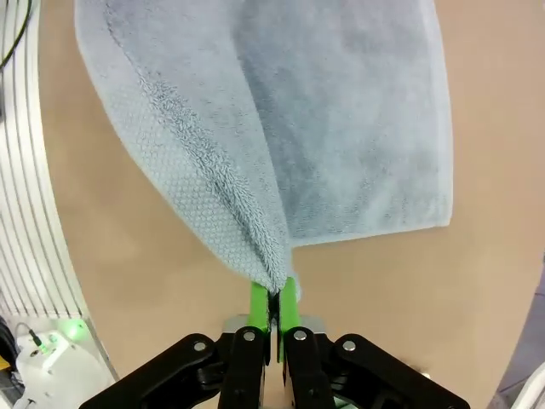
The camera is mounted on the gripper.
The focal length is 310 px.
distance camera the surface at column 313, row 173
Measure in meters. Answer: ~0.265 m
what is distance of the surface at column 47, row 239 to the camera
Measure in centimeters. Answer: ~41.2 cm
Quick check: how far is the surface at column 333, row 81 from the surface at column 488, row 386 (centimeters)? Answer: ~54.5 cm
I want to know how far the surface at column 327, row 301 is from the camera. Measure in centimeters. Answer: ~30.2 cm
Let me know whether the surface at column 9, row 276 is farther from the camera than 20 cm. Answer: yes
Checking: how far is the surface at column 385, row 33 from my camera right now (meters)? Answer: ~0.233 m
